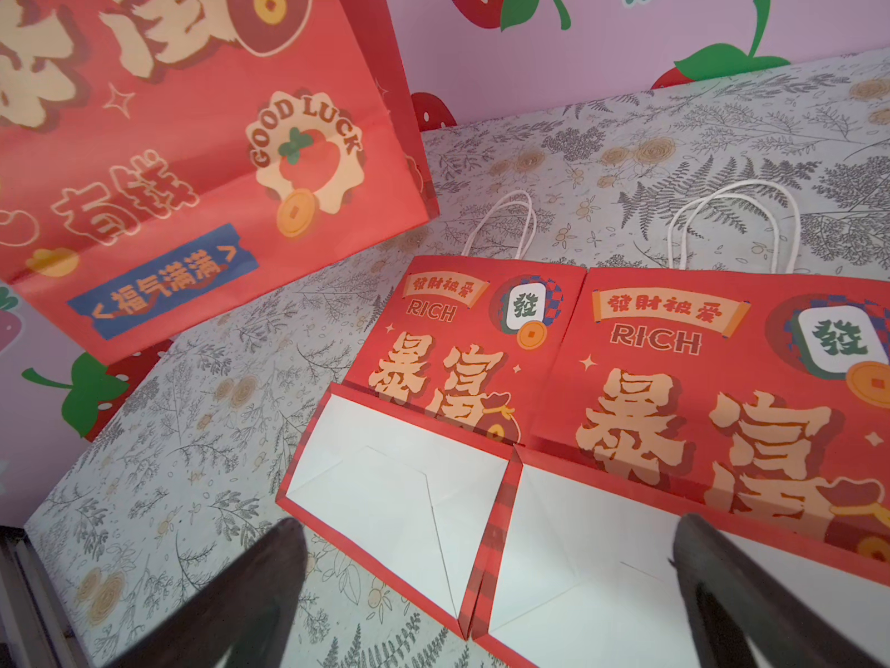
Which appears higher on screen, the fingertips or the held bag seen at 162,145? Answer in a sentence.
In the camera image, the held bag seen at 162,145 appears higher than the fingertips.
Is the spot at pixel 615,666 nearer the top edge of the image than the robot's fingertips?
No.
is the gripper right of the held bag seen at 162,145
yes
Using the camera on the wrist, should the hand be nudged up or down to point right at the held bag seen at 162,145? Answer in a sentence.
To point right at the held bag seen at 162,145, the image-frame shift for the gripper is up.
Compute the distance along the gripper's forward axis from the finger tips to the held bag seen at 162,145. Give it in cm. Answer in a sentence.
Ignoring sideways offset, the held bag seen at 162,145 is ahead of the fingertips along the approach axis by 12.8cm.
